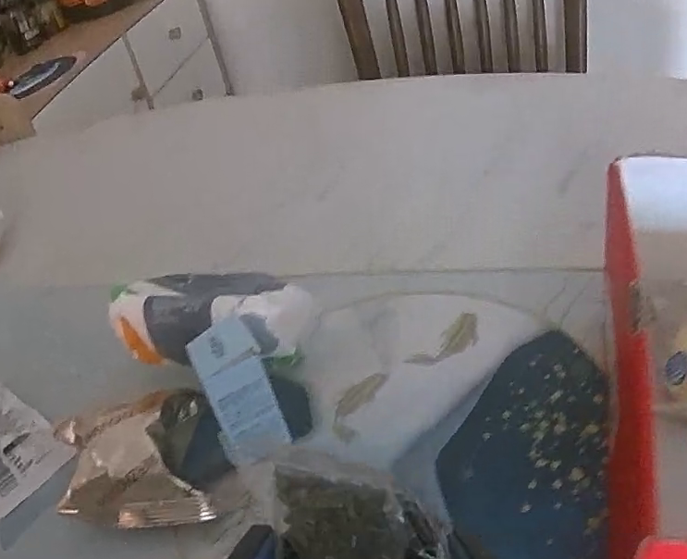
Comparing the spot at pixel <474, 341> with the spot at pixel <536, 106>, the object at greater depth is the spot at pixel <536, 106>.
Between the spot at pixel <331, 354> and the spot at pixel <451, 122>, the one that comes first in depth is the spot at pixel <331, 354>.
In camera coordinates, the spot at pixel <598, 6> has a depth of 1162 mm.
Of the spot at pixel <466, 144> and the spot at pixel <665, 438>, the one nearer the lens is the spot at pixel <665, 438>.
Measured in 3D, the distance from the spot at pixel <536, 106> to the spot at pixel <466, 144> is 89 mm.
